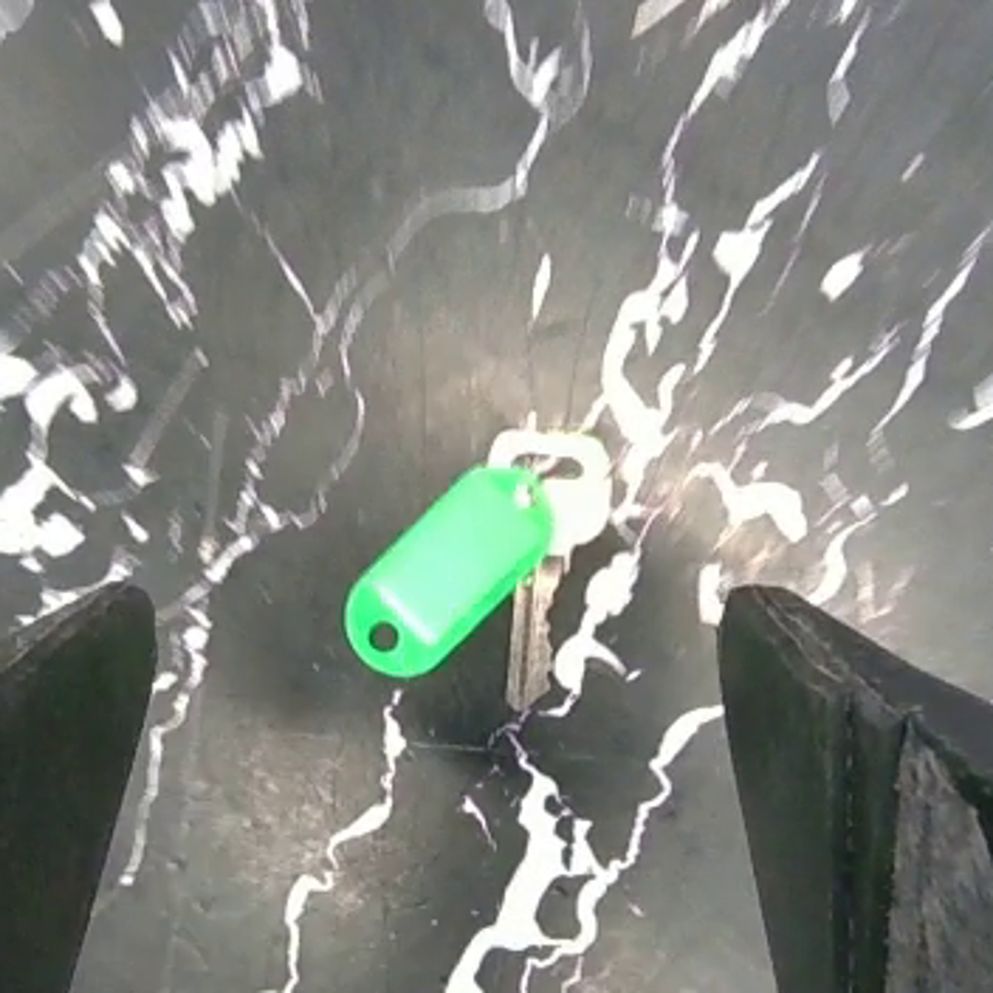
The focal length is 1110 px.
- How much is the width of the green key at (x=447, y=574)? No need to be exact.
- 0.02 metres.
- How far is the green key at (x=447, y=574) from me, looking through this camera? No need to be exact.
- 0.20 metres.
